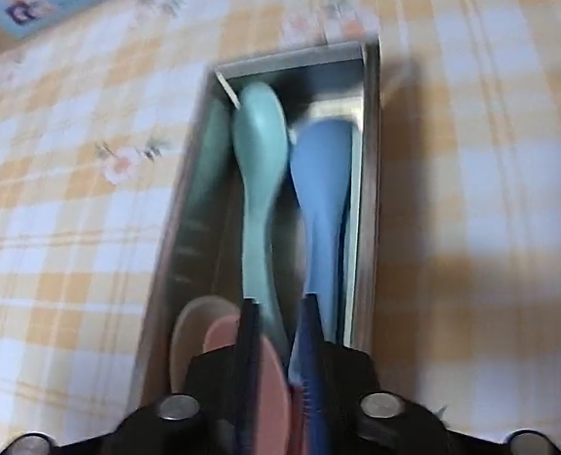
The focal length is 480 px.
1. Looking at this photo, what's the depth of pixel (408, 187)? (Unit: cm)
Roughly 22.4 cm.
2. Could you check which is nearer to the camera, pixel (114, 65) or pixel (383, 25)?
Pixel (383, 25), I think.
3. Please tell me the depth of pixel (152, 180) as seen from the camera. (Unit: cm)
Roughly 28.7 cm from the viewpoint.
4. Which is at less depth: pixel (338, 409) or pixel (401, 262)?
Pixel (338, 409) is closer.
